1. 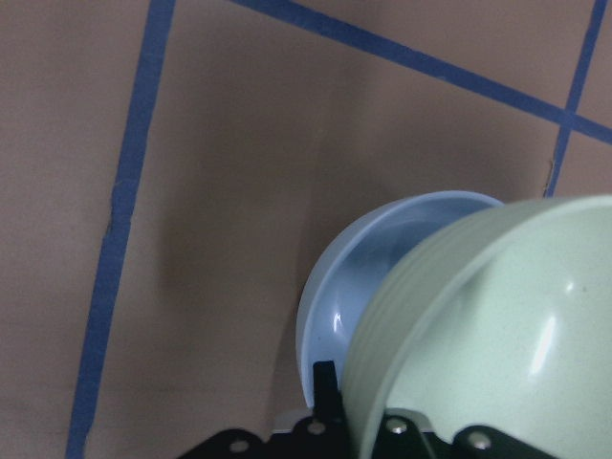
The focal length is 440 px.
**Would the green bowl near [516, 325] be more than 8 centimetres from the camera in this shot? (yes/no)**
Yes.

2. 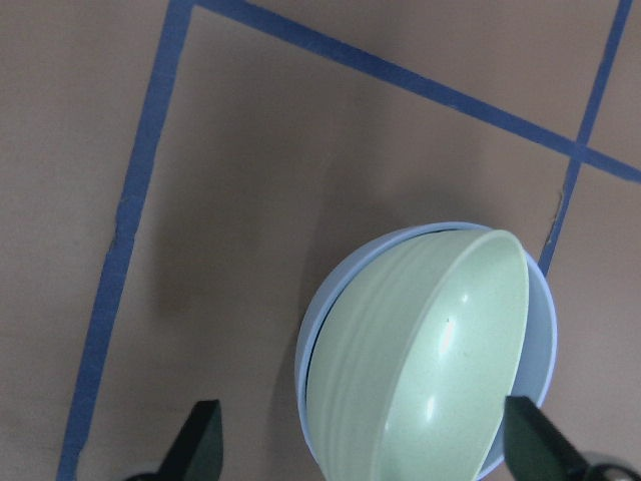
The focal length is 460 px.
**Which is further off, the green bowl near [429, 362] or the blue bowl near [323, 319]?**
The green bowl.

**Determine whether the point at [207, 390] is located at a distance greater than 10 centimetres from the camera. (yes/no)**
Yes.

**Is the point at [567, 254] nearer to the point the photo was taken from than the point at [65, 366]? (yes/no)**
No.

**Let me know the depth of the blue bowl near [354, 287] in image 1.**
22.8 centimetres.

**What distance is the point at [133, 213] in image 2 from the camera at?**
20.8 centimetres.

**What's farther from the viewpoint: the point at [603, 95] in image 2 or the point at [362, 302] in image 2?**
The point at [603, 95] in image 2.

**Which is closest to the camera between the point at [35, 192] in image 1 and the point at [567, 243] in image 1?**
The point at [567, 243] in image 1.

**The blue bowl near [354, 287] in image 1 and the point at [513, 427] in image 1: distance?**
9.3 centimetres.

